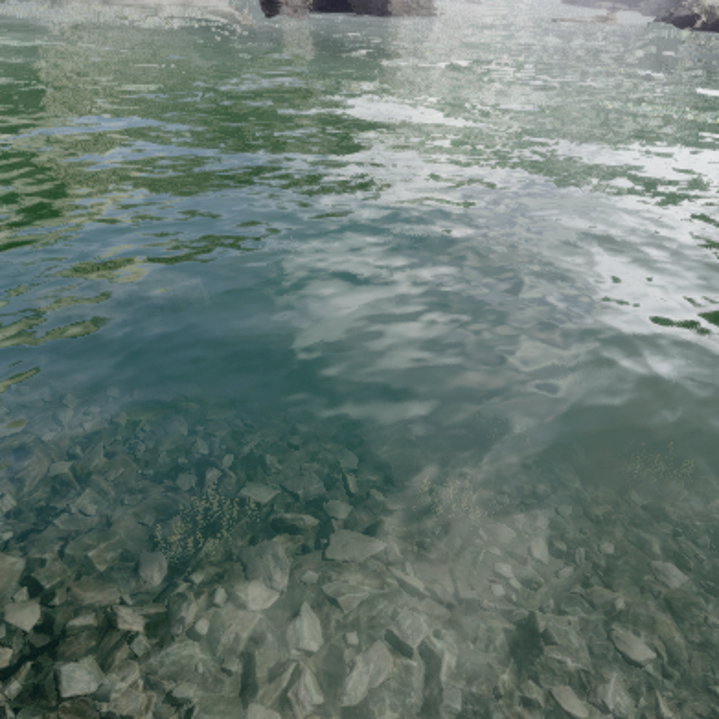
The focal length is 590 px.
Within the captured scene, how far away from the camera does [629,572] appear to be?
2578 mm

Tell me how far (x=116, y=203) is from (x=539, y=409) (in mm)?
4068

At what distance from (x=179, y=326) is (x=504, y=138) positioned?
23.3 feet

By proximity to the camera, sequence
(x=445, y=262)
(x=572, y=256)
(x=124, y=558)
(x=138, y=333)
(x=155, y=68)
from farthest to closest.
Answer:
(x=155, y=68) > (x=572, y=256) > (x=445, y=262) > (x=138, y=333) > (x=124, y=558)

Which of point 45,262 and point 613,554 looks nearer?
point 613,554

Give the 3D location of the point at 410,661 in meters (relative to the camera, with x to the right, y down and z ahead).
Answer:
(0.19, 1.07, 2.23)

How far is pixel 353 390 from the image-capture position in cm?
349

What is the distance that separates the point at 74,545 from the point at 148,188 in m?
4.00

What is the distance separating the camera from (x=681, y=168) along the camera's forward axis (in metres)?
8.33

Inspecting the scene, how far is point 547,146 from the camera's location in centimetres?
894

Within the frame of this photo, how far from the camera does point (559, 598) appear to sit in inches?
97.1

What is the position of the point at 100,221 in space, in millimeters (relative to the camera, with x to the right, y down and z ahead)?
(-2159, -1183, 4922)

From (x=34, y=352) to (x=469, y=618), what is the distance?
2.75m

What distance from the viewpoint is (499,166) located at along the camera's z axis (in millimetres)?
7603

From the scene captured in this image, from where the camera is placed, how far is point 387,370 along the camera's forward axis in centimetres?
362

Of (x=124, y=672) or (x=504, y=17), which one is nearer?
(x=124, y=672)

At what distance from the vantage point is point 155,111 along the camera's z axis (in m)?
7.50

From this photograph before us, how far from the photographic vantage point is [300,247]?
5.04 m

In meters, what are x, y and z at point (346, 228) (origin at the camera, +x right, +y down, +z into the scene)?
(-0.11, -1.27, 5.49)

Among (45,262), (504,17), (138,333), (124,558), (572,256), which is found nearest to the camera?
(124,558)

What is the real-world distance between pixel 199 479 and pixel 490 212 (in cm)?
465

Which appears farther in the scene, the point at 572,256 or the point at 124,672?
the point at 572,256

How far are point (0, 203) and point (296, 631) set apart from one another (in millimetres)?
4478
